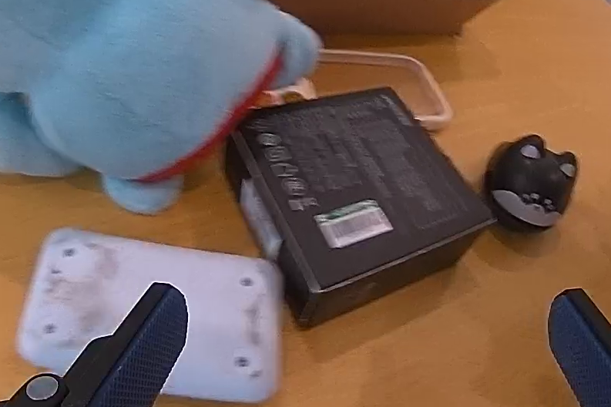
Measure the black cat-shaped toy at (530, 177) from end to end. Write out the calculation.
Actual size ≈ 6.0 cm
Endpoints: (504, 228), (547, 146)
Apparent size = sqrt((547 - 504)^2 + (228 - 146)^2) = 93 px
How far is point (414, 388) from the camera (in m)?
0.229
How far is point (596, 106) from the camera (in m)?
0.480
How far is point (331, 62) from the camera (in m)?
0.383
